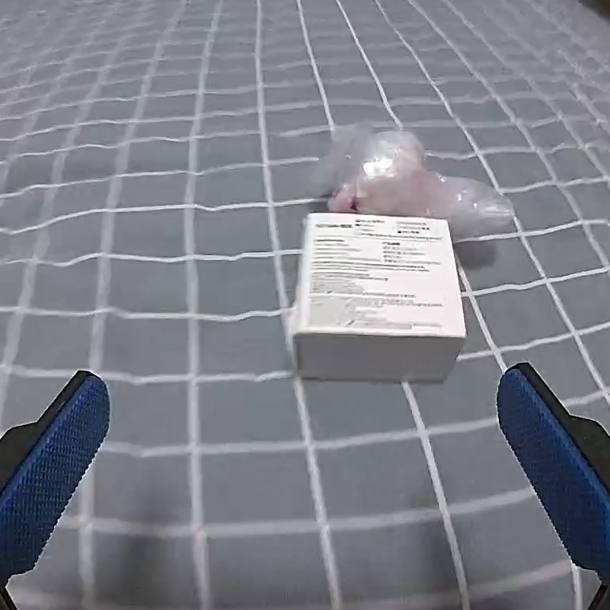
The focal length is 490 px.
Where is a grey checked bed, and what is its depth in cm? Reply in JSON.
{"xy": [69, 216], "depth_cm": 27.7}
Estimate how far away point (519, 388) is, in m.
0.098
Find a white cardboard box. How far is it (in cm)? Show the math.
Location: (378, 304)
Edges: (294, 295), (461, 299)
Size in pixels = √((461 − 294)² + (299 − 295)²) = 167 px
Physical size ≈ 7.1 cm
Distance from the camera = focal length × physical size ÷ size in pixels = 490 × 7.1 ÷ 167 = 20.8 cm
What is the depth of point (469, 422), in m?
0.193
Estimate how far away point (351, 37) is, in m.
0.459
